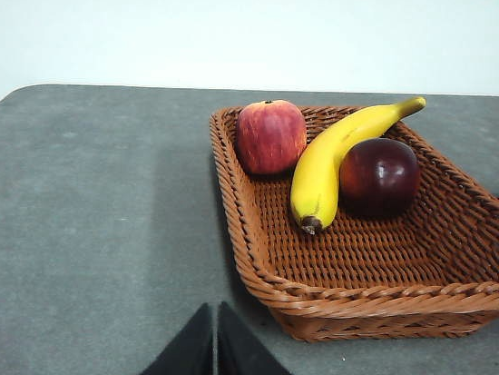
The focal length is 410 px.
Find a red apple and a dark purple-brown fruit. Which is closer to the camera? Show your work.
Red apple: at (269, 144), depth ≈ 38.0 cm
Dark purple-brown fruit: at (378, 169), depth ≈ 33.1 cm
Depths: 33.1 < 38.0
Closer: dark purple-brown fruit
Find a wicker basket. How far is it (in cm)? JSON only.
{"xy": [417, 273], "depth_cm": 30.6}
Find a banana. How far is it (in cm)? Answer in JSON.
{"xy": [316, 173], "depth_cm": 34.8}
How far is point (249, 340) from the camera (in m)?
0.10
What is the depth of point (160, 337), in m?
0.26
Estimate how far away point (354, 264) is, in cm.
31.1
